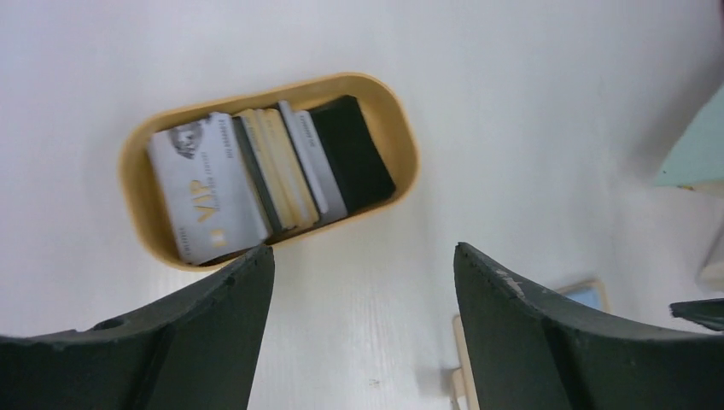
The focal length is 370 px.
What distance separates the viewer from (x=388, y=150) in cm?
29.4

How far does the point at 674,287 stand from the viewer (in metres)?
0.375

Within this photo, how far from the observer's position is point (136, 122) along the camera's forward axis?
257 millimetres

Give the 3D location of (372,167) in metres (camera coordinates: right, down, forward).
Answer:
(0.004, -0.030, 0.287)

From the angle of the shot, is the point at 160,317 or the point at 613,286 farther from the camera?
the point at 613,286

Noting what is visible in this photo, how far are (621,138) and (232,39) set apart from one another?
387 millimetres

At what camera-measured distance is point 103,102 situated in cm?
25.3

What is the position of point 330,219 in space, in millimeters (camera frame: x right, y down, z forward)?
(-27, 9, 267)

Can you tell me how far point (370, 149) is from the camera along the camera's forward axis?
0.948 ft

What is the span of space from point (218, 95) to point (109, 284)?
0.151m

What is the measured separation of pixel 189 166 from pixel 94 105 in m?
0.090

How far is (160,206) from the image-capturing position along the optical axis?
0.779 ft

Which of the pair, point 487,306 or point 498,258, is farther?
point 498,258

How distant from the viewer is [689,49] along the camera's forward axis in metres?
0.431

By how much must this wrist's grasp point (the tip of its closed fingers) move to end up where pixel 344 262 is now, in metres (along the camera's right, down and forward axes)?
(-0.016, 0.025, 0.136)

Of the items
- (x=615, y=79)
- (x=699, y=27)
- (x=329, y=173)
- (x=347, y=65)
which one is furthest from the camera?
(x=699, y=27)

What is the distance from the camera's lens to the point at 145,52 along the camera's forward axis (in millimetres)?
265

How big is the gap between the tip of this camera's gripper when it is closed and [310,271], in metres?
0.138

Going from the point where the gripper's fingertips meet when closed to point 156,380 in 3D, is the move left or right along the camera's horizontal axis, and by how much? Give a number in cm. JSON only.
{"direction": "left", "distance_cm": 3.6}

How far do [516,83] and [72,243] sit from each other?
0.383 m

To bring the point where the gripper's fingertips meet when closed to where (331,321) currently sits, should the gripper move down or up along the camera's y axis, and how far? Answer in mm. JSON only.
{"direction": "down", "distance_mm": 68}

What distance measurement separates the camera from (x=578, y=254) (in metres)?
0.348

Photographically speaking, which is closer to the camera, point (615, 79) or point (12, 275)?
point (12, 275)

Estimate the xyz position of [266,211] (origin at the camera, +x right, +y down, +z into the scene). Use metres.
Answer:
(-0.067, 0.003, 0.244)

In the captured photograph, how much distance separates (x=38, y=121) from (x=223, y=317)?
9.68 inches

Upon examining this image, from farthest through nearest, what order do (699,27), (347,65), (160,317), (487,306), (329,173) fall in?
(699,27) > (347,65) > (329,173) > (487,306) > (160,317)

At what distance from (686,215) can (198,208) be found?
478 millimetres
